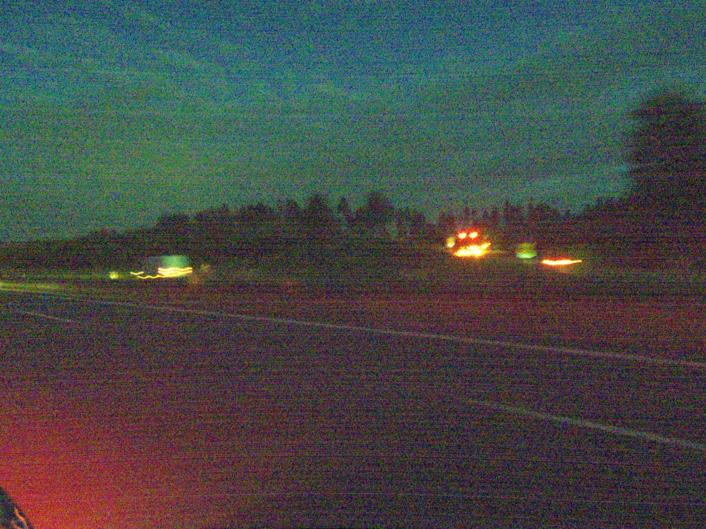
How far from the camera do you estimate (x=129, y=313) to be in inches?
579

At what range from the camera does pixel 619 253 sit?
4908 cm

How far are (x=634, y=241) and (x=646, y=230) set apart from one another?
1506 millimetres

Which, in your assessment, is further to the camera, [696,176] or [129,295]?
[696,176]

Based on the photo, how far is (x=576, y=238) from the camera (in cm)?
6691

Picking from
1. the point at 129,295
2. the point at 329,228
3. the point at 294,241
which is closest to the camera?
the point at 129,295

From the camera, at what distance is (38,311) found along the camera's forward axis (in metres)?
15.6

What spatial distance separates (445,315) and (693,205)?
1619 inches

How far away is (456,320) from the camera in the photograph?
401 inches

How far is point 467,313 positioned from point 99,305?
16.2 meters

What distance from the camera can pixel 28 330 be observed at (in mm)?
10690

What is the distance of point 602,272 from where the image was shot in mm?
27297

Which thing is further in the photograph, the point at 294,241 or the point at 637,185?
the point at 294,241

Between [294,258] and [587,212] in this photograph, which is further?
[587,212]

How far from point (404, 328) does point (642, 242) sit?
46889mm

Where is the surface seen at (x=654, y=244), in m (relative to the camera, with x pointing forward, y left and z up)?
(45.83, -30.29, 2.01)

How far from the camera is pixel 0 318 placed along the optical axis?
44.3 feet

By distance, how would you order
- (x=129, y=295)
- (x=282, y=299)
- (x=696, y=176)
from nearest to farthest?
1. (x=282, y=299)
2. (x=129, y=295)
3. (x=696, y=176)

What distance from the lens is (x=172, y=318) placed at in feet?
42.4

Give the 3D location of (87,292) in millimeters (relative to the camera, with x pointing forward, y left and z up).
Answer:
(24309, 15113, -1559)

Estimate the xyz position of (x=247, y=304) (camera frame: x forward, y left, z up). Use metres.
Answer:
(14.98, 3.65, -1.35)

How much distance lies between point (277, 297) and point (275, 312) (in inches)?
19.0

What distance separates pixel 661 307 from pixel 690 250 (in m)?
41.9
